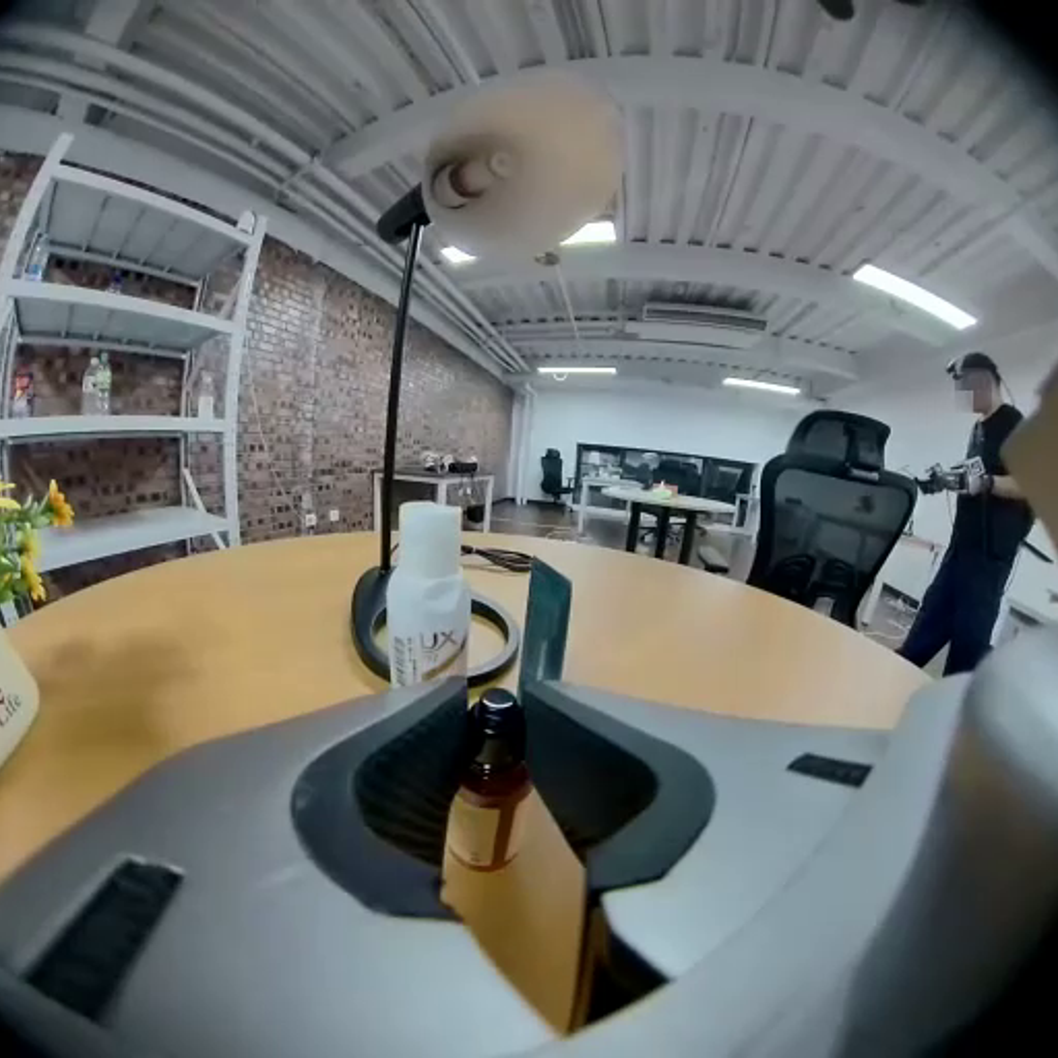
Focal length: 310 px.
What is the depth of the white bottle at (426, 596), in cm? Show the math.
True span ≈ 3.7 cm
Opposite edges: (387, 596), (470, 596)
Span in pixels = 470 − 387 = 83 px
Depth = focal length × true span ÷ span in pixels = 310 × 3.7 ÷ 83 = 13.8 cm
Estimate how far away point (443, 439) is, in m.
3.88
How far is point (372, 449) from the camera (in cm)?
278.4
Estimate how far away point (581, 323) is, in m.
3.56
